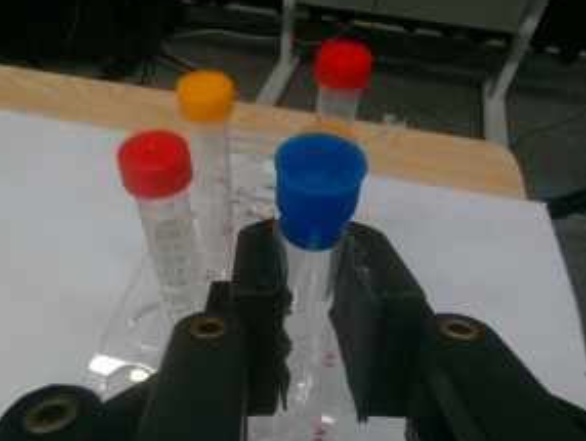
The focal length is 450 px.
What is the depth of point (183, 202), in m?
0.136
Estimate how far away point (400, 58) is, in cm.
176.7
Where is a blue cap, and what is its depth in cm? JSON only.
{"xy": [320, 185], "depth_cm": 6.5}
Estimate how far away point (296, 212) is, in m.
0.068
